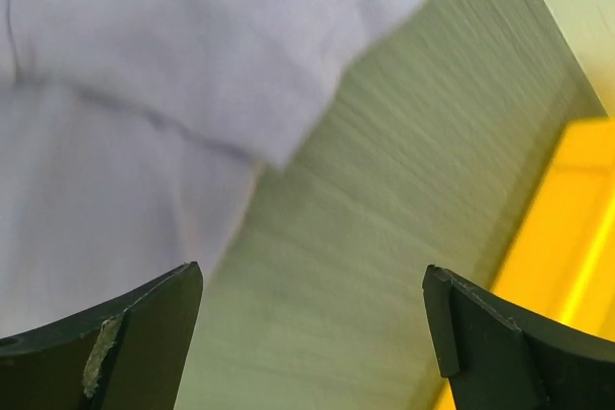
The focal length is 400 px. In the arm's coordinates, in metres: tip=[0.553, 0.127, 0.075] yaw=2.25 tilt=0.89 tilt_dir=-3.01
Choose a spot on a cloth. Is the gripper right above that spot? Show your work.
Cloth: at (147, 97)
Spot straight below the gripper: (253, 249)
Offset right in the picture ≈ -0.046 m
Offset up in the picture ≈ 0.067 m
Picture right, in the arm's axes = (cos(yaw), sin(yaw)) = (cos(2.25), sin(2.25)) = (-0.628, 0.778)
Picture up, in the arm's axes = (-sin(yaw), cos(yaw)) = (-0.778, -0.628)
Move = offset right · picture right + offset up · picture up = -0.046 · (-0.628, 0.778) + 0.067 · (-0.778, -0.628) = (-0.023, -0.078) m
Goal = tip + move = (0.553, 0.127) + (-0.023, -0.078) = (0.530, 0.049) m
Length of the move = √((-0.023)² + (-0.078)²) = 0.081 m
Lined up (within 0.02 m)? 0.081 ≥ 0.02, so no
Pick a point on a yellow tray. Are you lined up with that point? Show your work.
Yellow tray: at (576, 252)
Spot straight below the gripper: (253, 249)
Offset right in the picture ≈ 0.206 m
Offset up in the picture ≈ -0.015 m
Picture right, in the arm's axes = (cos(yaw), sin(yaw)) = (cos(2.25), sin(2.25)) = (-0.628, 0.778)
Picture up, in the arm's axes = (-sin(yaw), cos(yaw)) = (-0.778, -0.628)
Move = offset right · picture right + offset up · picture up = 0.206 · (-0.628, 0.778) + (-0.015) · (-0.778, -0.628) = (-0.118, 0.170) m
Goal = tip + move = (0.553, 0.127) + (-0.118, 0.170) = (0.435, 0.297) m
Length of the move = √((-0.118)² + 0.170²) = 0.207 m
Lined up (within 0.02 m)? 0.207 ≥ 0.02, so no
